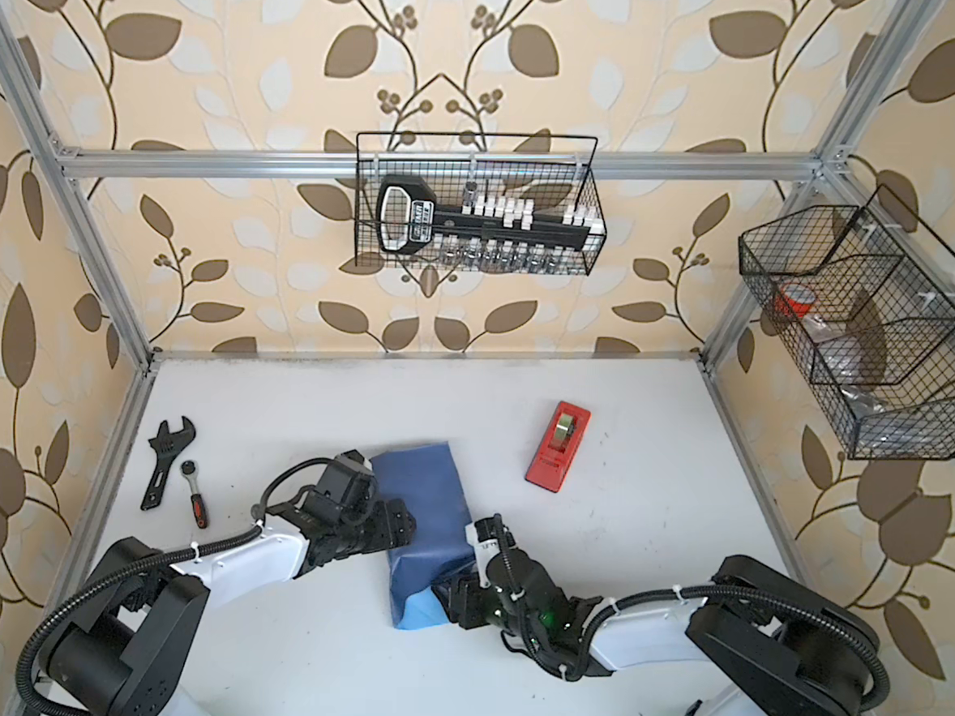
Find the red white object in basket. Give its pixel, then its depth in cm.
(798, 303), 82.1 cm
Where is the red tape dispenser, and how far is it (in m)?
(558, 443), 1.025 m
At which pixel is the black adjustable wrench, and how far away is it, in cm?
(169, 441), 108.3 cm
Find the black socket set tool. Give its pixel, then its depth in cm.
(410, 216), 85.4 cm
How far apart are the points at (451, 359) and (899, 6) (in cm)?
81.7
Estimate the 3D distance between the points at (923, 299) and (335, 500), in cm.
75.8
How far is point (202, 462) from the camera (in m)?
1.066
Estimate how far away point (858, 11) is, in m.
0.785
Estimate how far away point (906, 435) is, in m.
0.660
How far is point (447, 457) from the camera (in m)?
1.003
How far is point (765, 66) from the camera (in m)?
0.836
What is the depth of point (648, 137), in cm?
91.1
